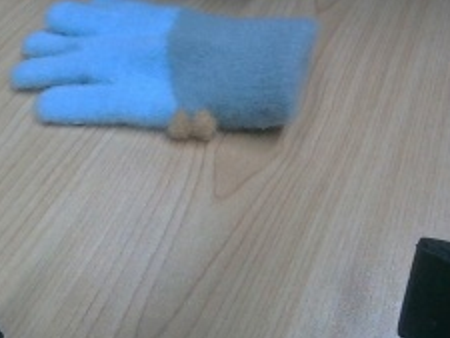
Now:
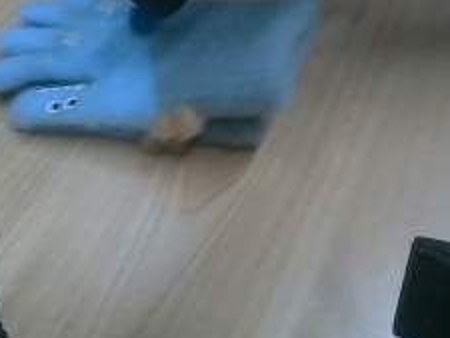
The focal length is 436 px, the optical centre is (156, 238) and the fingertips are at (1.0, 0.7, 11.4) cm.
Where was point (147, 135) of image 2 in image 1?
[169, 128]
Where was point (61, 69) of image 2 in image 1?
[85, 66]
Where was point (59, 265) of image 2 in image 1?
[93, 249]
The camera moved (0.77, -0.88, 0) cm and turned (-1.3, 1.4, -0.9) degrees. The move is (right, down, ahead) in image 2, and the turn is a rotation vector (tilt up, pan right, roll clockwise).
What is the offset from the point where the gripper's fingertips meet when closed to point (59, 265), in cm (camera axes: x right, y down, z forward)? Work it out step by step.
Same point in image 1: (93, 249)
Lens distortion: small
Corrected for the turn = (93, 249) rotated by (1.3, -1.4, 0.9) degrees = (82, 238)
Parallax in y = 238 - 265 = -27 px
Pixels from centre = 238 - 238 = 0 px
Depth = (focal length * move down - pixels from centre * move ahead) / parallax = (436 * (-0.88) - 0 * 0) / (-27) = (-383.68 - 0) / (-27) = -383.68 / (-27) = 14.2 cm
Right of the camera = (x - centre x) * depth / focal length = (59 - 156) * 14.2 / 436 = -3.2 cm
Down from the camera = (y - centre y) * depth / focal length = (265 - 238) * 14.2 / 436 = 0.9 cm
Offset = (right, down, depth) - fingertips = (-3.2, 0.9, 14.2) - (1.0, 0.7, 11.4) = (-4.2, 0.2, 2.8) cm
Is that point where the fingertips would close? no
